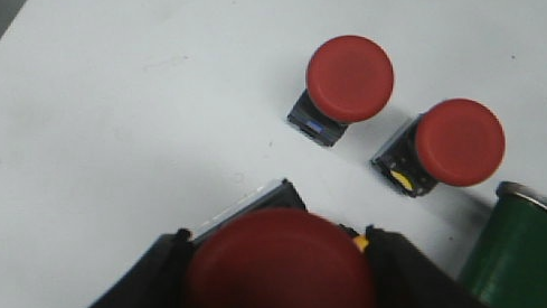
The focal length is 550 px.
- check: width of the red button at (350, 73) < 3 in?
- yes
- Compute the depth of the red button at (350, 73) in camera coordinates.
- 23.4 cm
